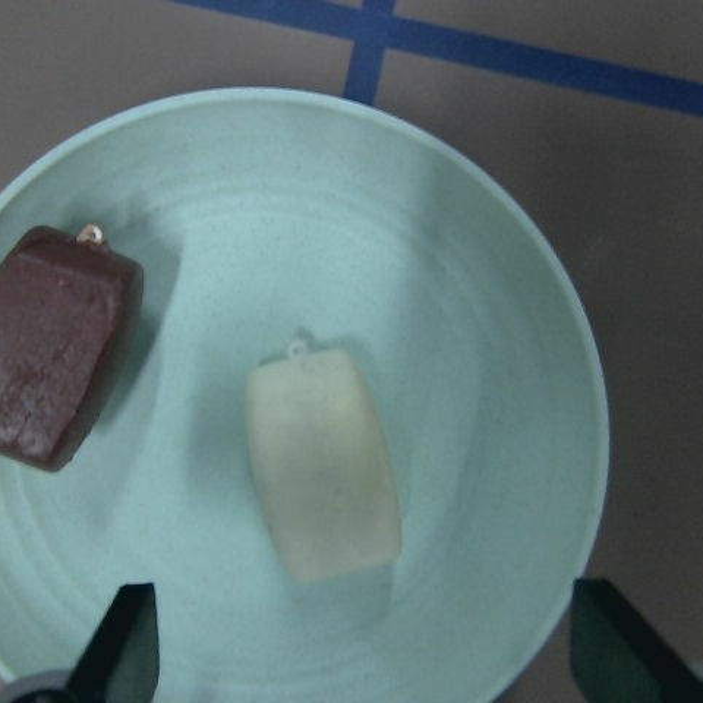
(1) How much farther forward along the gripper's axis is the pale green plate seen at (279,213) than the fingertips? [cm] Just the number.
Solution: 5.6
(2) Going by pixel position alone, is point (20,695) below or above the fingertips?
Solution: below
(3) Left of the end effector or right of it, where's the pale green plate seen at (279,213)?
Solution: left
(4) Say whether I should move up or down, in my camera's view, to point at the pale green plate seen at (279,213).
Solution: up
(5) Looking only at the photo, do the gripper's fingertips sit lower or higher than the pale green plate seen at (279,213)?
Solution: lower
